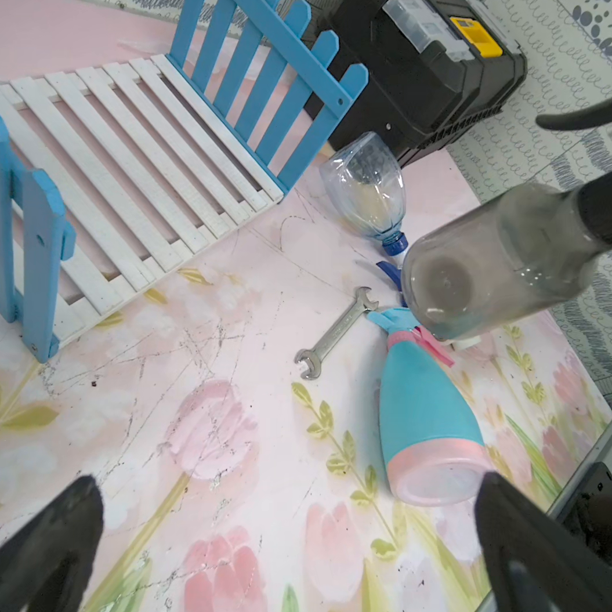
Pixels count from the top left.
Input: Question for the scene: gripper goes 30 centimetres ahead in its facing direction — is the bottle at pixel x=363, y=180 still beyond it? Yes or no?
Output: yes
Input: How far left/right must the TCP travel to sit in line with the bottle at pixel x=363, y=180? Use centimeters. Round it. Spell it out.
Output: right nine centimetres
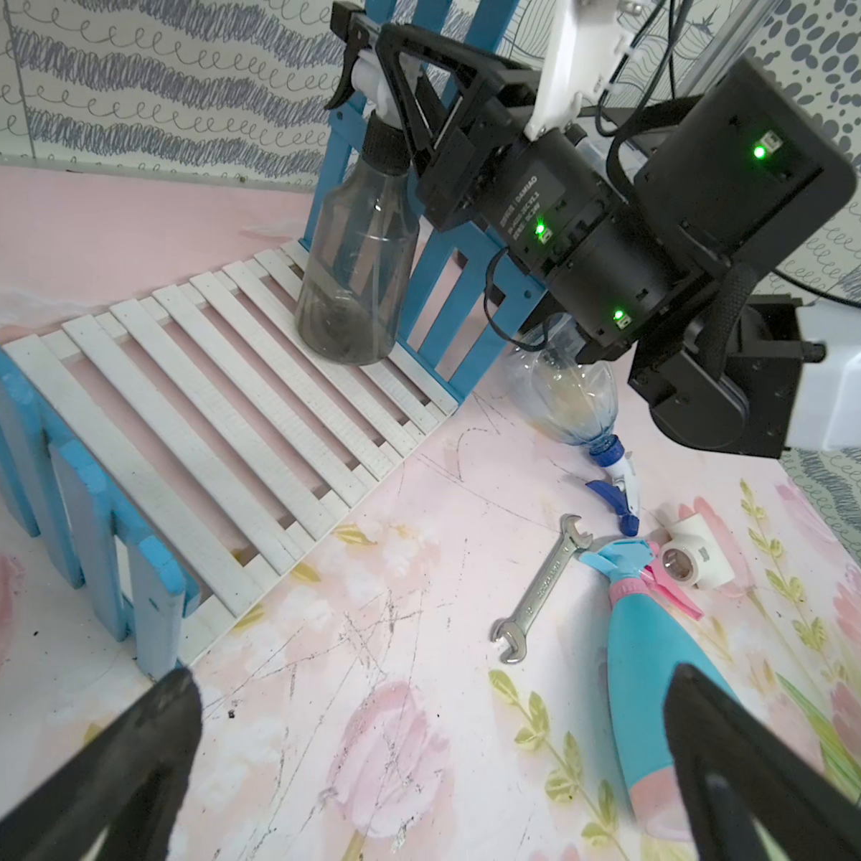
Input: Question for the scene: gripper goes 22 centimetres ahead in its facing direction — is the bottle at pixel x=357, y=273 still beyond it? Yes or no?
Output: yes
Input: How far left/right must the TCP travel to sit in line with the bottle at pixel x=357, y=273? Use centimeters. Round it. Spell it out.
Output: left five centimetres
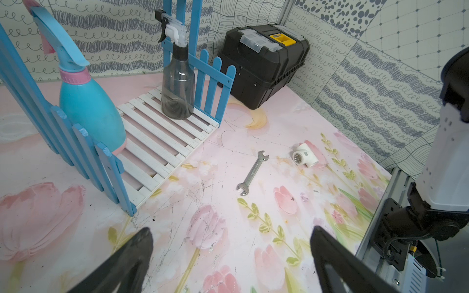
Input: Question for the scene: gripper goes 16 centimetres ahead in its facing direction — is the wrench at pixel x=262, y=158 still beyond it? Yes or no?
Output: yes
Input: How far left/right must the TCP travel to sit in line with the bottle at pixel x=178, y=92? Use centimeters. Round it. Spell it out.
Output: left twelve centimetres
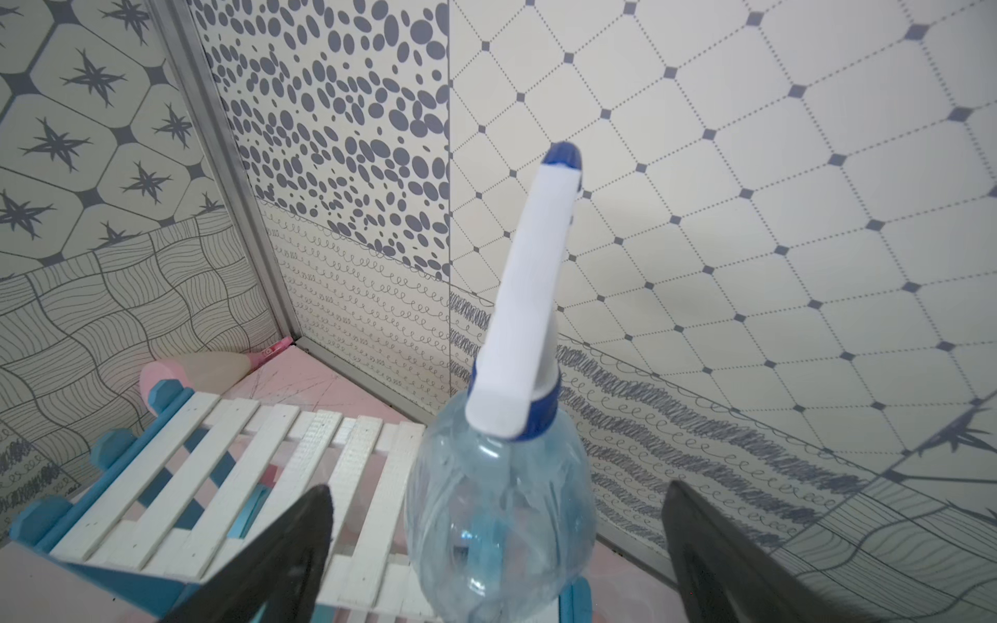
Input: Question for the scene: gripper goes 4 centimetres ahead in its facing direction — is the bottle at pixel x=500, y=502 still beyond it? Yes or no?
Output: no
